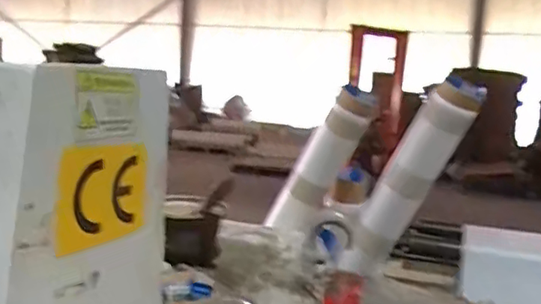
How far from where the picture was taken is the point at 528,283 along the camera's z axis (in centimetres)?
194.9

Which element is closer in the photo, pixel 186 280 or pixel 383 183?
pixel 186 280

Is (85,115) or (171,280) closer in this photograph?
(85,115)

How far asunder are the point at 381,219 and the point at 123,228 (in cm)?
75.7

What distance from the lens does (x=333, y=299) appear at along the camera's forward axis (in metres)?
0.766

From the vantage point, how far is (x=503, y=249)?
194.1 cm

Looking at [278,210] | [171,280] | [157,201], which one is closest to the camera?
[157,201]

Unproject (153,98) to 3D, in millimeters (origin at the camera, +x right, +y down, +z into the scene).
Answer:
(-101, -46, 491)

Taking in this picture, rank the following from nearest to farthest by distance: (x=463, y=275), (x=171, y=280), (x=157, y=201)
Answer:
(x=157, y=201)
(x=171, y=280)
(x=463, y=275)

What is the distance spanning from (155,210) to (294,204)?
0.750 meters

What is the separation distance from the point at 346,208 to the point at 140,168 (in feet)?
2.694

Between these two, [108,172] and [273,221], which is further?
[273,221]

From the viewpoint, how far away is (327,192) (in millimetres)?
1254

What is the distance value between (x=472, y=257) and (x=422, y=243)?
0.165m

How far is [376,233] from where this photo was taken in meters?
1.166

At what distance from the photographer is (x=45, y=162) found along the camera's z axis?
38.8 centimetres

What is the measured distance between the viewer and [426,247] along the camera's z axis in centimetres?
199.4

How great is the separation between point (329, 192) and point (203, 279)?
0.559m

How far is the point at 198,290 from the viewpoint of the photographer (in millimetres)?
729

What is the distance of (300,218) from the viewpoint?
4.225ft

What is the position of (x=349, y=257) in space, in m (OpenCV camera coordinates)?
(0.161, 0.216, 1.173)

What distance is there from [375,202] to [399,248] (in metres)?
0.916

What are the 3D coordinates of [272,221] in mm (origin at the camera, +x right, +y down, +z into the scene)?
(4, 153, 1269)
